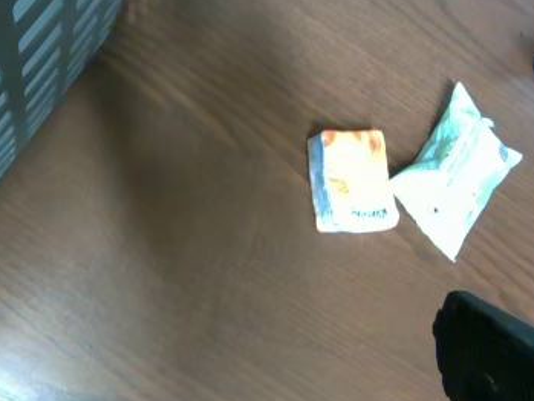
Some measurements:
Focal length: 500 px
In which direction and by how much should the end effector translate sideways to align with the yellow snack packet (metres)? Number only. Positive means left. -0.12
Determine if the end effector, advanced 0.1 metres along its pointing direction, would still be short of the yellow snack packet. Yes.
